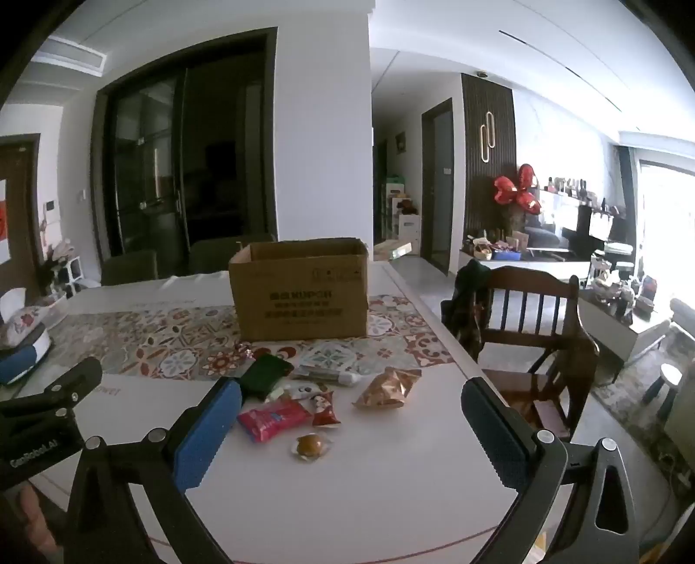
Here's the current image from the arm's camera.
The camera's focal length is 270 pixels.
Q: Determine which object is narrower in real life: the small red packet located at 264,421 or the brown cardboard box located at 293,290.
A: The small red packet.
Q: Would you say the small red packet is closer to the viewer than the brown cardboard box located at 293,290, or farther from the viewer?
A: Closer.
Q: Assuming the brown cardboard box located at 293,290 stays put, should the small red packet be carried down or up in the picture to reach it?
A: Up.
